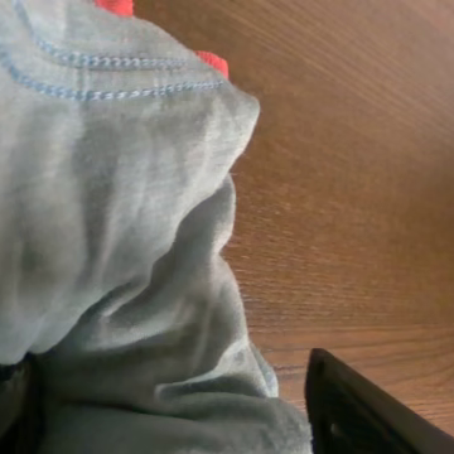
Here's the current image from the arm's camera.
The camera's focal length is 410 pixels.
To land the fingertips on the grey garment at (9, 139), translate the gripper 29 millimeters to the left, 54 millimeters up and 4 millimeters forward.
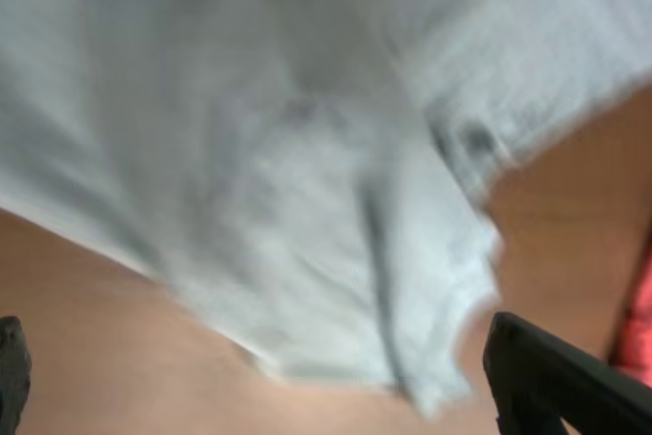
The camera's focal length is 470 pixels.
To land the fingertips on the grey garment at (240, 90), translate the gripper 7 millimeters to the left, 22 millimeters up and 104 millimeters forward.
